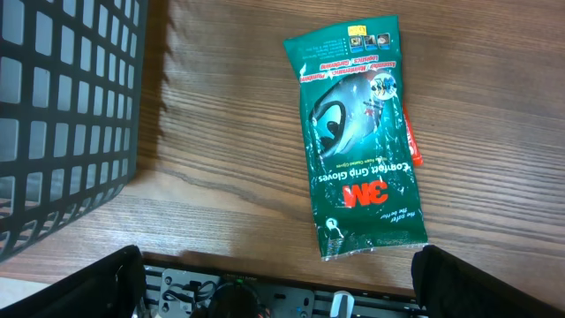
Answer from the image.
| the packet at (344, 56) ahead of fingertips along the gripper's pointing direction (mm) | 288 |
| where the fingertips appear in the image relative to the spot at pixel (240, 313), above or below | above |
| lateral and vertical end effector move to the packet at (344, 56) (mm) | 73 to the right, 32 up |
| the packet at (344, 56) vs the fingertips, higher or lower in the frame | higher |
